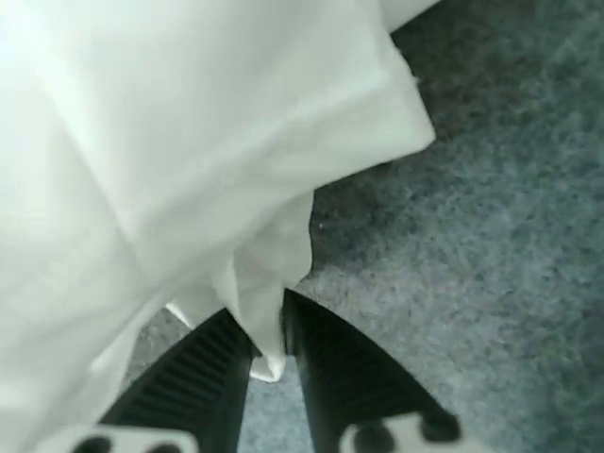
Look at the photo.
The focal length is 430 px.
Q1. how far apart the surface at 187,80 and the surface at 493,176
Report lengths in cm. Tell me briefly.
A1. Just about 8.8 cm.

Q2. Which one is more in the foreground, the surface at 443,429 or the surface at 187,80? Tell me briefly.
A2. the surface at 443,429

Q3. Based on this photo, what's the distance between the surface at 174,92 and the surface at 592,115? Report lengths in cm. Tell me briefly.
A3. 11.2 cm or so.

Q4. Which sits closer to the camera, the surface at 210,406 or the surface at 396,273, in this frame? Answer in a sentence.
A4. The surface at 210,406 is the nearer one.

